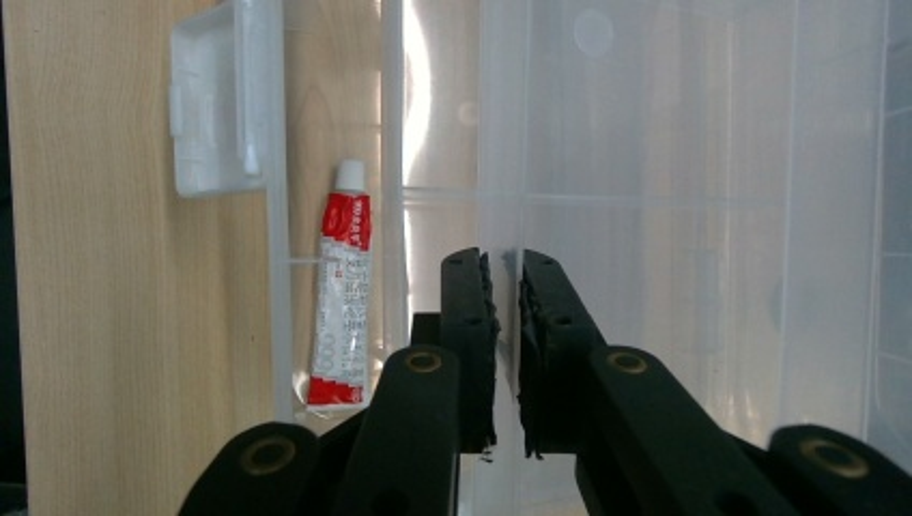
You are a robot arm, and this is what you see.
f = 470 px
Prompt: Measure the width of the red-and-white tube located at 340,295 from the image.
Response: I'd say 2.3 centimetres.

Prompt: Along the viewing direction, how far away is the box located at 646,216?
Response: Depth: 17.9 centimetres.

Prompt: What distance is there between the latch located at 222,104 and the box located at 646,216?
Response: Around 16.5 centimetres.

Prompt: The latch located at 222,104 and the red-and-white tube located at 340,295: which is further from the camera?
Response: The red-and-white tube is the farther one.

